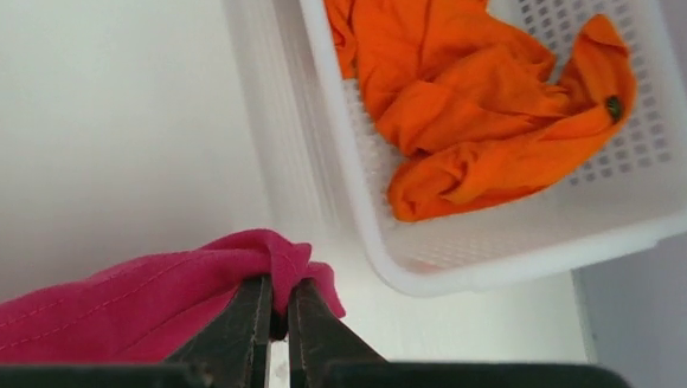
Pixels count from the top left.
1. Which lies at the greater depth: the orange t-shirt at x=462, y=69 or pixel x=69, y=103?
The orange t-shirt at x=462, y=69
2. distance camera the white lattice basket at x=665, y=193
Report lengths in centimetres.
38.7 centimetres
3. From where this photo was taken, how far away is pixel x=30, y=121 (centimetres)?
33.3 centimetres
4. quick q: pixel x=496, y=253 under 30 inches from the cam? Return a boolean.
True
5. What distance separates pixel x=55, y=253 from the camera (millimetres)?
320 millimetres
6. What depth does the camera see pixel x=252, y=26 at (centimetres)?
40.6 centimetres
